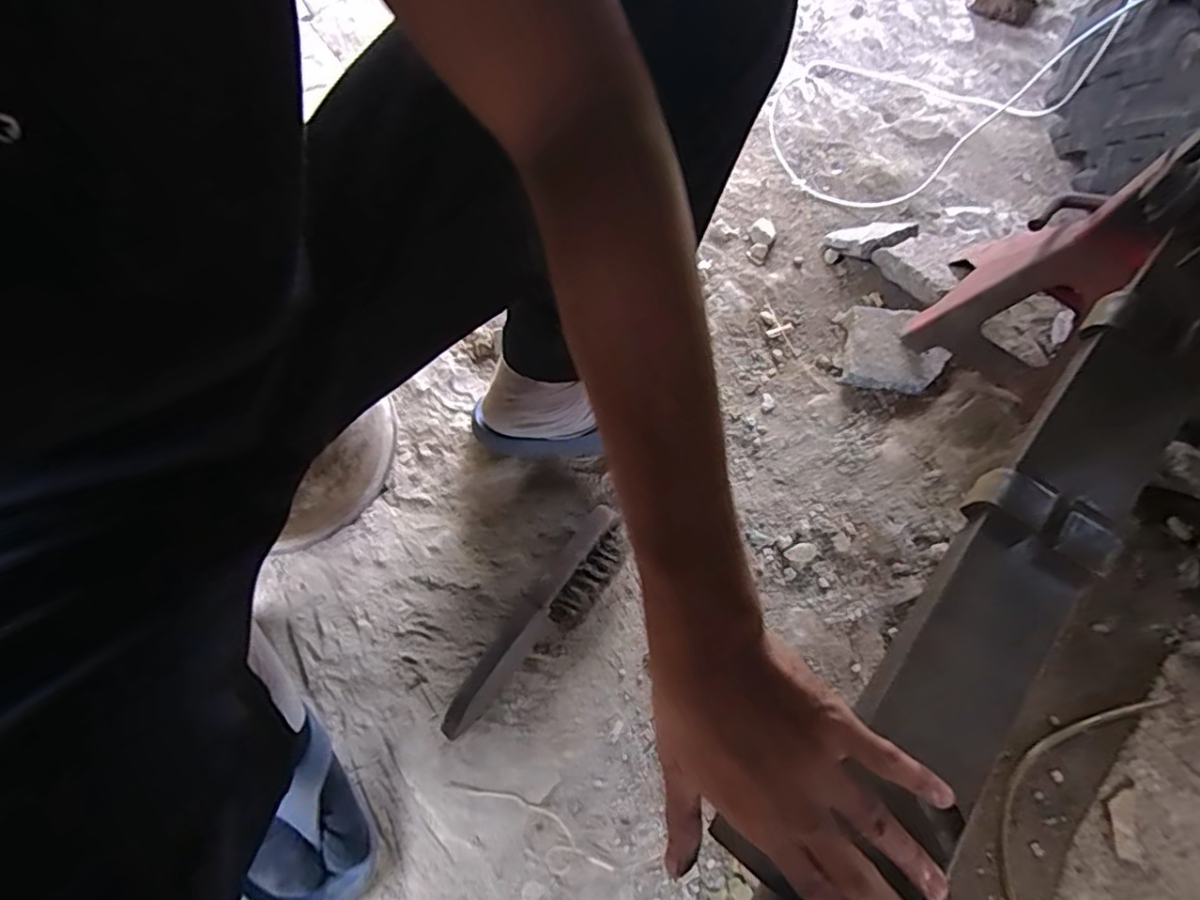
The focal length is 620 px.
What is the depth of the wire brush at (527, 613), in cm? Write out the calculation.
Opposite edges: (621, 519), (446, 738)
Physical span across the line of sight ≈ 25.4 cm
Span in pixels = sqrt((621 - 446)^2 + (738 - 519)^2) = 280 px
Distance = focal length * physical span / span in pixels = 620 * 25.4 / 280 = 56.2 cm
